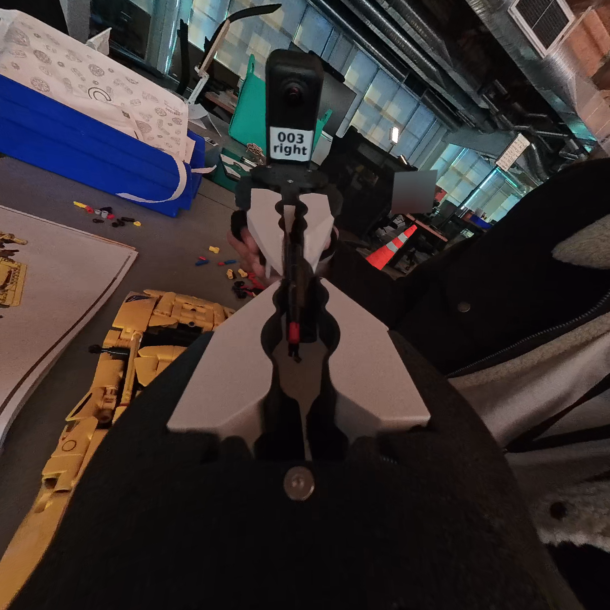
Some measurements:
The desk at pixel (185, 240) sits 42.0 cm from the camera.
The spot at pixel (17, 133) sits 34.0 cm from the camera.
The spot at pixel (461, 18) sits 369.7 cm from the camera.
